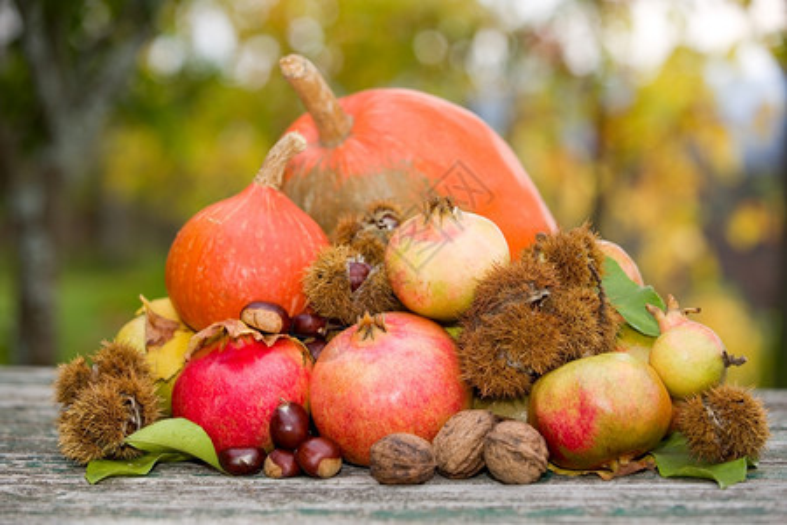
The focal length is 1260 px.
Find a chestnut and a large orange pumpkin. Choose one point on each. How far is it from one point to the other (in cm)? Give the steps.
Chestnut: pixel (266, 317), depth ≈ 76.8 cm
Large orange pumpkin: pixel (403, 156), depth ≈ 90.6 cm
Offset in the image plane ≈ 13.8 cm
Depth offset = 90.6 − 76.8 = 13.8 cm
Straight-line distance = √(offset in the image plane² + depth offset²) = √(13.8² + 13.8²) = 19.5 cm
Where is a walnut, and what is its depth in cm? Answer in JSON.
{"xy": [462, 443], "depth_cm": 70.9}
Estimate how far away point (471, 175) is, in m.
0.903
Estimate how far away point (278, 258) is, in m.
0.807
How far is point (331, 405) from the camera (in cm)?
73.4
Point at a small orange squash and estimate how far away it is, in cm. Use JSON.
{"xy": [243, 249], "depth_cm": 80.5}
